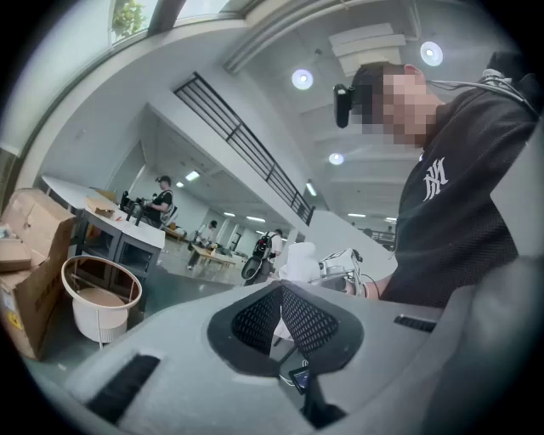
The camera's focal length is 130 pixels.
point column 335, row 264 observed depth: 10.7 inches
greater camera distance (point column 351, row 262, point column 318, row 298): point column 351, row 262
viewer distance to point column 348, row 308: 2.6 inches
